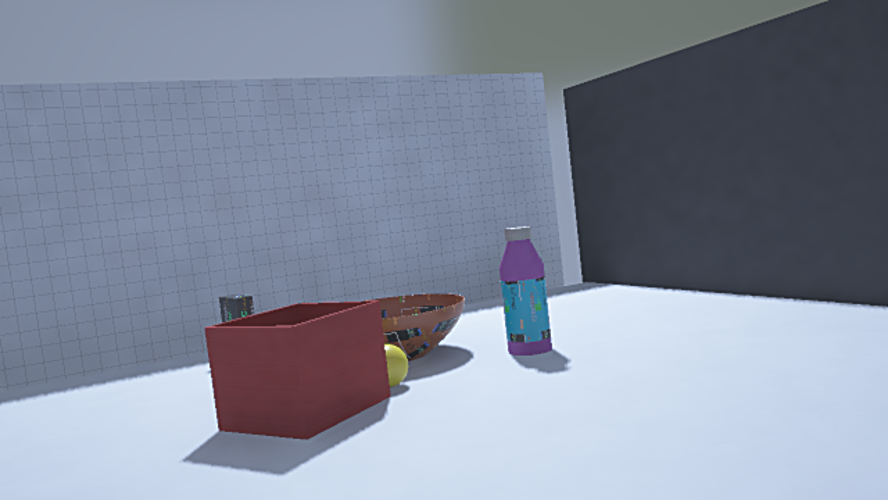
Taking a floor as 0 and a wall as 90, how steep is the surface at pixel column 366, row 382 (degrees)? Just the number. 90
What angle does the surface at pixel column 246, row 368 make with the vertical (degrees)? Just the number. 0
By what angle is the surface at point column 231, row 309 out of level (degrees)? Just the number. 89
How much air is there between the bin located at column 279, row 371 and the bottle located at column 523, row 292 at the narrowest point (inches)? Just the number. 6.9
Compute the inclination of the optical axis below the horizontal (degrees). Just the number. 4
